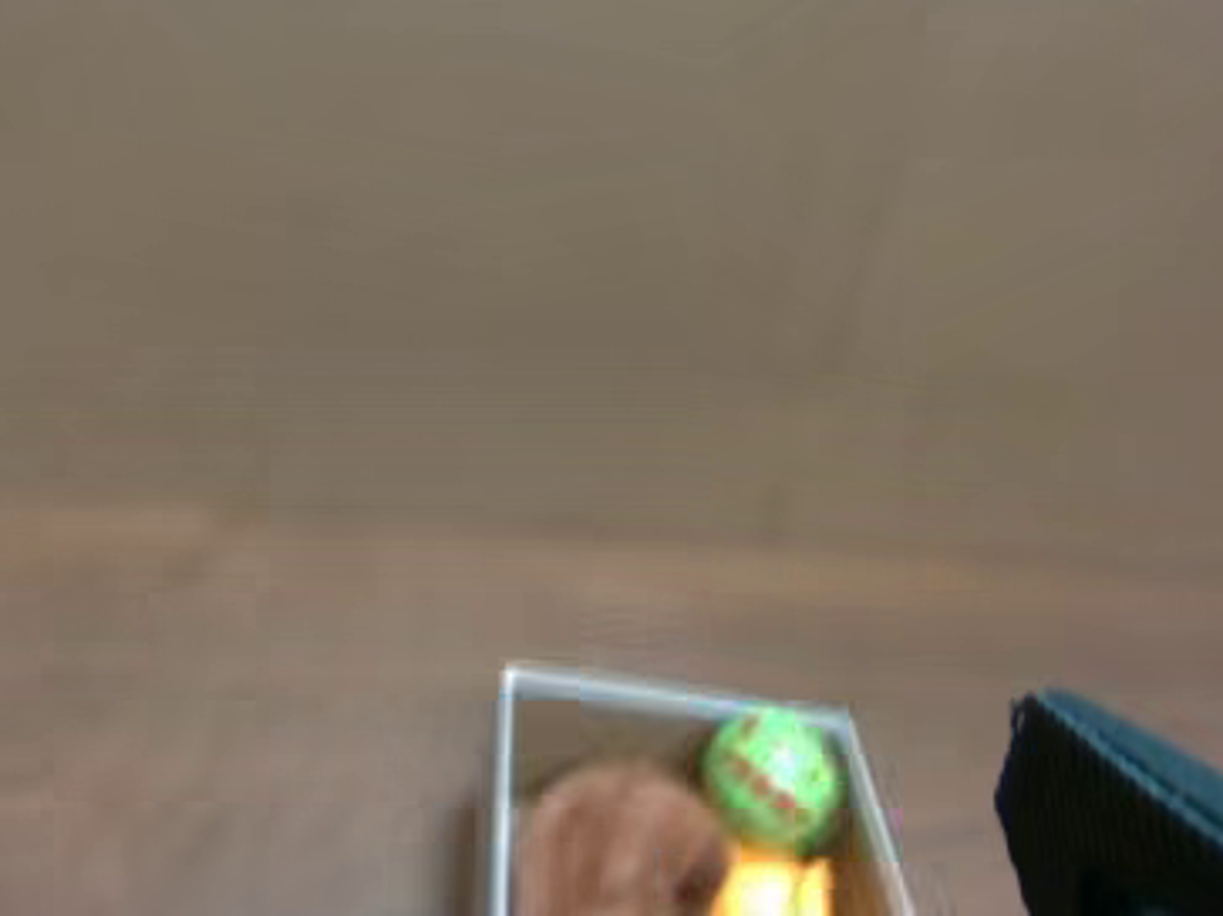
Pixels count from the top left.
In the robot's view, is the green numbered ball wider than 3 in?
No.
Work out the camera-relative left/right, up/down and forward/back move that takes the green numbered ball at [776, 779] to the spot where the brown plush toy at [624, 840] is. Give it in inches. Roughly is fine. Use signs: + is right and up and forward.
-3, -1, -1
